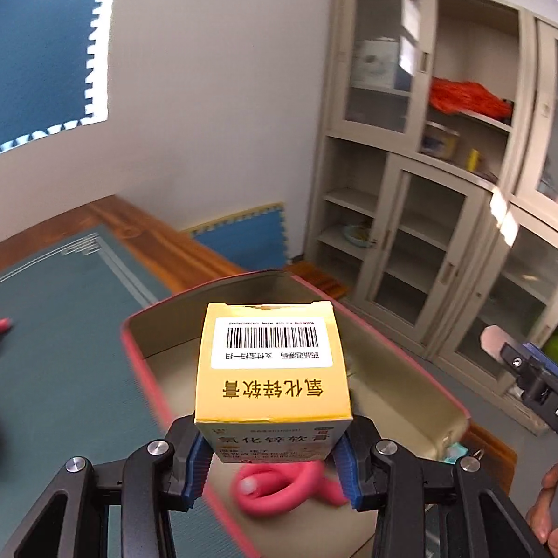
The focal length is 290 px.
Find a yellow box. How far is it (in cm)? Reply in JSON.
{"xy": [272, 390], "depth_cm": 8.0}
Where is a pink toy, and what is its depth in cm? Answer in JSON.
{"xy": [264, 490], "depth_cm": 16.5}
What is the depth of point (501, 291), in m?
1.167
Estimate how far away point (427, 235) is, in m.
1.149
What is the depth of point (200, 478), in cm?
7.7
